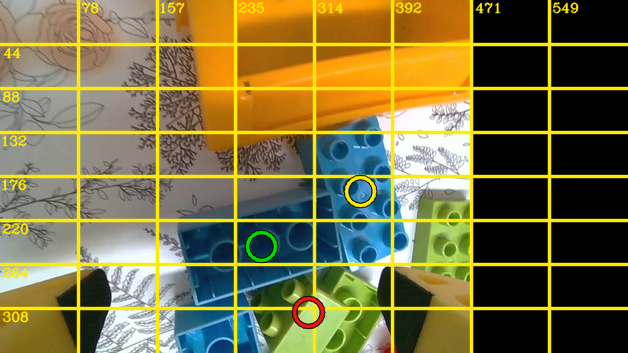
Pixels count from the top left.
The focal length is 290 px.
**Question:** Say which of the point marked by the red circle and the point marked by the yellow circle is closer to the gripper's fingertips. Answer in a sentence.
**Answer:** Considering the point marked by the red circle and the point marked by the yellow circle, the one nearest the gripper tips turns out to be the point marked by the red circle.

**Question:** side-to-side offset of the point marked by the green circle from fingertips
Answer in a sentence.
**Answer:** Seen from the wrist camera, the point marked by the green circle is offset from the fingertips by 0.008 m to the right.

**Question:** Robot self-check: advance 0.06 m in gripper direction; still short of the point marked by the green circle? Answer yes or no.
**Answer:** No

